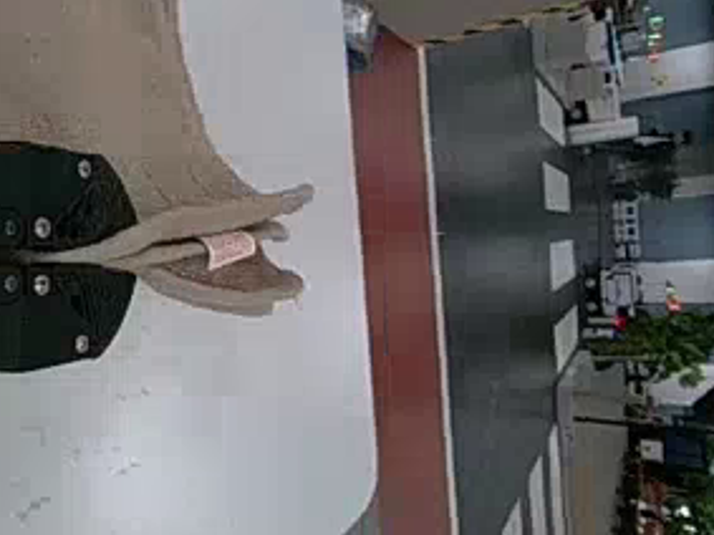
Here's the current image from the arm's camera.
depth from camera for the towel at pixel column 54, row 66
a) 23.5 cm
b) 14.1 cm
a
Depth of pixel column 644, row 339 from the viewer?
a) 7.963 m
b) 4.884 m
a
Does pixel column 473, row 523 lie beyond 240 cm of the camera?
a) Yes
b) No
a
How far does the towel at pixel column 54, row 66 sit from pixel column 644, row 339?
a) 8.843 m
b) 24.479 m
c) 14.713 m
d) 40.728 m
a
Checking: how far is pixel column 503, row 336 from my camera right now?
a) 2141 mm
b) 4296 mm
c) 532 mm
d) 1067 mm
b
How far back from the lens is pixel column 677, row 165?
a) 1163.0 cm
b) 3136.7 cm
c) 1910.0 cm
a
